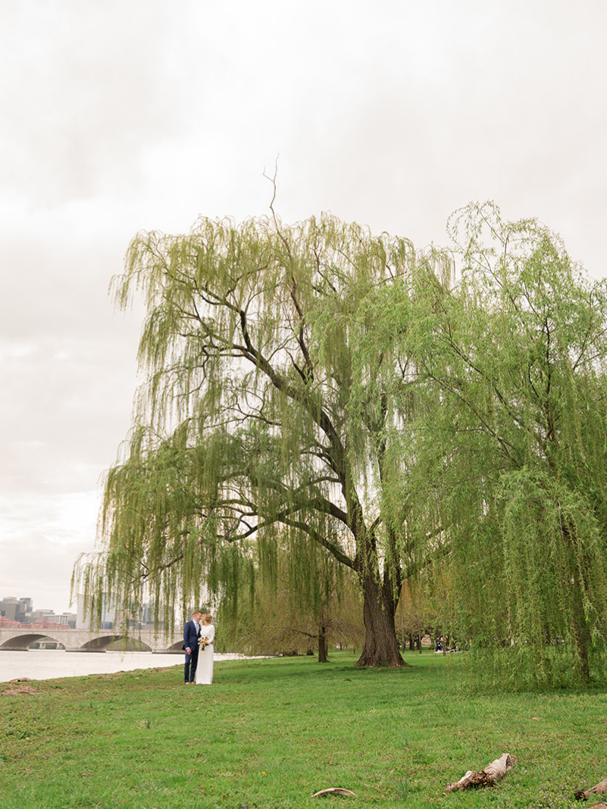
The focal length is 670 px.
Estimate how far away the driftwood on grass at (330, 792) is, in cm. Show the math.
Opposite edges: (311, 794), (354, 793)
Physical size ≈ 35.1 cm
Apparent size = √((354 - 311)² + (794 - 793)²) = 43 px
Depth = focal length × physical size / apparent size = 670 × 35.1 / 43 = 546.9 cm
